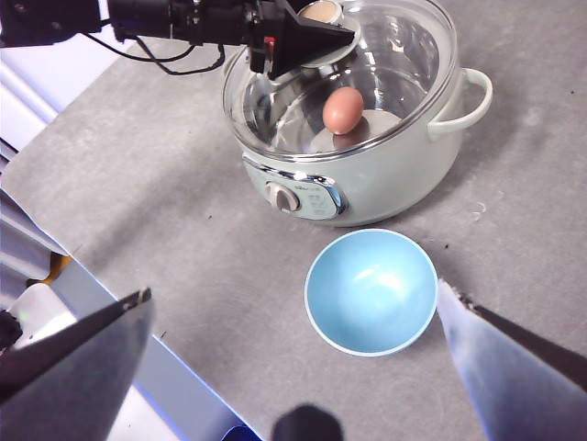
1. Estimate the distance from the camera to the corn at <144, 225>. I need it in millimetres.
I can't see the corn here.
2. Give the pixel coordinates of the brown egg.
<341, 109>
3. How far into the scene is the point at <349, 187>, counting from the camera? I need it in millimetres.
386 mm
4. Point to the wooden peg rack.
This photo doesn't show any wooden peg rack.
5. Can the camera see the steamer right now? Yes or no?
yes
